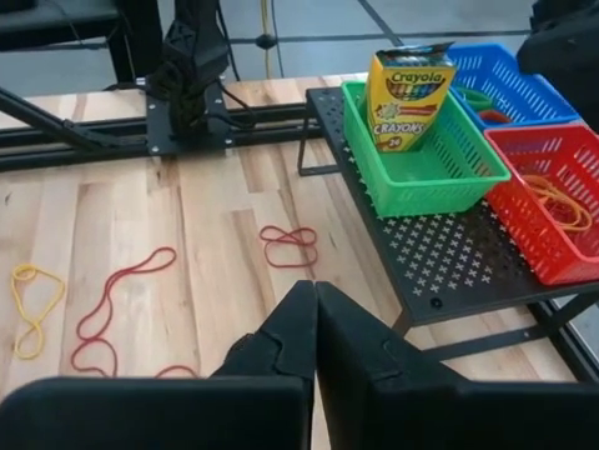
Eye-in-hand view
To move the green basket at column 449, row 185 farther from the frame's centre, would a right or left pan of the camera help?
left
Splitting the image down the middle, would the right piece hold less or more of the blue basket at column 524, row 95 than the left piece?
more
